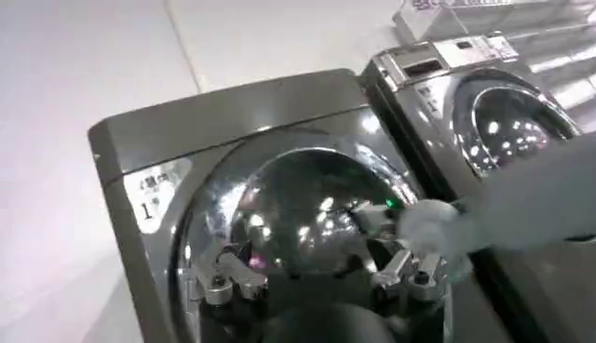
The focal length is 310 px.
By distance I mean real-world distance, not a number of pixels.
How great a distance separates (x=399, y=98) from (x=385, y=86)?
0.06 m

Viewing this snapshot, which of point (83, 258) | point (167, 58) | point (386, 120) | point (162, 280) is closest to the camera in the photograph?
point (162, 280)

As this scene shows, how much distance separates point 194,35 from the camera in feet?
5.87

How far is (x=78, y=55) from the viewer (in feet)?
5.05

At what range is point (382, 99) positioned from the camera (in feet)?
2.79

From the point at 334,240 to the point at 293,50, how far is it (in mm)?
1614

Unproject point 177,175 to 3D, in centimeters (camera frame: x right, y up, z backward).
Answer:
(-23.7, 0.0, -60.0)

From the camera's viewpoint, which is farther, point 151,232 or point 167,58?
point 167,58

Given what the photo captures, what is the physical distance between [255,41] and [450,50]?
4.208 feet

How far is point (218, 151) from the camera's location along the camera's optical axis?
63.8 centimetres

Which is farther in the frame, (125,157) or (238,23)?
(238,23)

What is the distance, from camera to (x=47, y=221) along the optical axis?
119.6 centimetres

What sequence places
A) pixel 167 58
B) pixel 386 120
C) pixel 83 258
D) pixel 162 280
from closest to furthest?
1. pixel 162 280
2. pixel 386 120
3. pixel 83 258
4. pixel 167 58

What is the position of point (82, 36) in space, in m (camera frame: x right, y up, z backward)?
(-1.131, 0.724, -1.593)

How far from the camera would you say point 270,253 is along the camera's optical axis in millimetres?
591

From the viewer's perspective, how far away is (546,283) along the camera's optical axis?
675 millimetres

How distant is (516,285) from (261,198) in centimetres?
58.2

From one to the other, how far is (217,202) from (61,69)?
1.47 metres

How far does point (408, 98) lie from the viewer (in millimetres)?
826

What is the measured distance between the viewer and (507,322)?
67.2 cm

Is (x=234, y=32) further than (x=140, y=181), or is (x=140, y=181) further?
(x=234, y=32)

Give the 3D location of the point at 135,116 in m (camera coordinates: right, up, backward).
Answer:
(-0.338, 0.123, -0.633)

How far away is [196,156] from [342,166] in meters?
0.31
